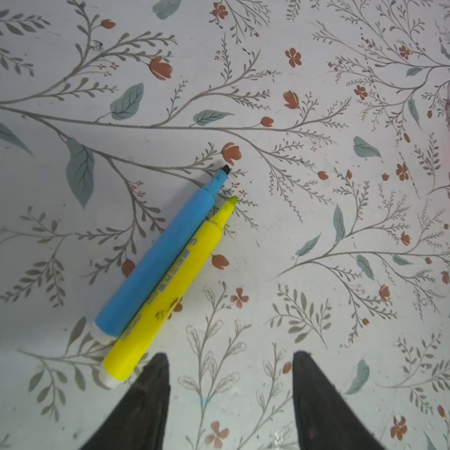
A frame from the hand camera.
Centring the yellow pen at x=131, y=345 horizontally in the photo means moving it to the right.
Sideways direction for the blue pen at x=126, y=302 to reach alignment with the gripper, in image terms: right.
